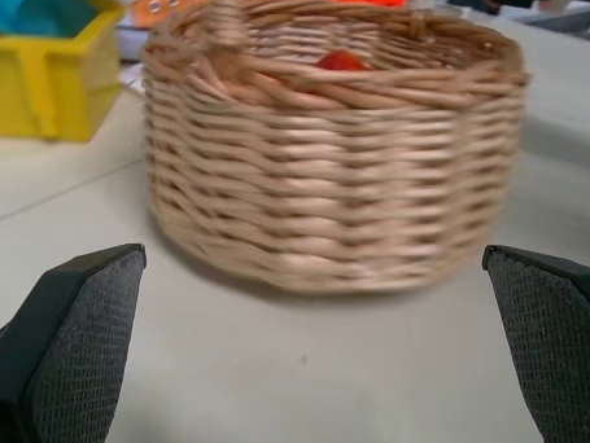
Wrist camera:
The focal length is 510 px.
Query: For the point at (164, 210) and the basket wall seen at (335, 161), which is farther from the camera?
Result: The point at (164, 210), it's more distant.
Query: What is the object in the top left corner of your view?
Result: It is a yellow plastic container with something teal in it.
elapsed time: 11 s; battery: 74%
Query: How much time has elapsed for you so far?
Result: 11 seconds have elapsed.
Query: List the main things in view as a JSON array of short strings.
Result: ["wicker basket", "red object inside the basket", "yellow container", "teal item", "white tabletop", "two gripper fingers"]
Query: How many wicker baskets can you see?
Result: Just one.
